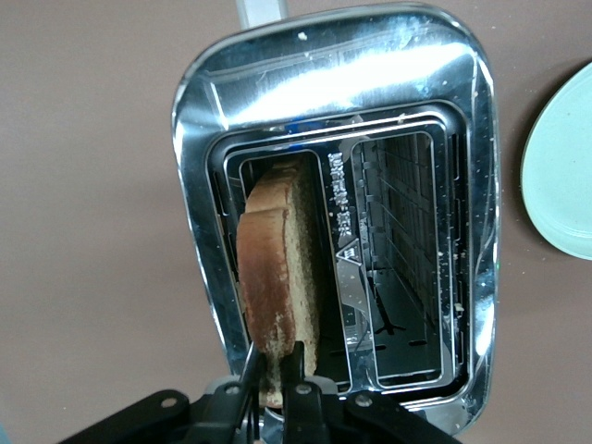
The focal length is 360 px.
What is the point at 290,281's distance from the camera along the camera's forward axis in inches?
5.46

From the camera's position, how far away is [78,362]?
413 millimetres

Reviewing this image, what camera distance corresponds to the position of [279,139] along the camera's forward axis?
0.160 meters

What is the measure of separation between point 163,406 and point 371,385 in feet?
0.433

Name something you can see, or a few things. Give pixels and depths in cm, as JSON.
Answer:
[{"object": "toaster", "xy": [344, 199], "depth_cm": 17.0}]

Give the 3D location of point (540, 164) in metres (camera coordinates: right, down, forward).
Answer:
(0.228, -0.058, 0.335)

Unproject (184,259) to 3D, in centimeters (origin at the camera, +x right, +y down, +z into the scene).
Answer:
(-12.0, 3.5, 37.4)

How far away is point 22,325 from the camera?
1.304 feet

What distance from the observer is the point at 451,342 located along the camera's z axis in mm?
196

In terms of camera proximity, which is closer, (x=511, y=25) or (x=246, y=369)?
(x=246, y=369)

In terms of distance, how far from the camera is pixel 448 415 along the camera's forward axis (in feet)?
0.690

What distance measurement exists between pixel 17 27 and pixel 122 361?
13.64 inches

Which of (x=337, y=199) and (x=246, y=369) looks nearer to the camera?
(x=246, y=369)

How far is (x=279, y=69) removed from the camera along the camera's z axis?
151 mm

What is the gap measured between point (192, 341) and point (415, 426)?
1.155ft

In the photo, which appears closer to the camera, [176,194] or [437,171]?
[437,171]

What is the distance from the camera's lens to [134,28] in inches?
12.10

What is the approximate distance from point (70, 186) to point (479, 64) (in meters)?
0.362
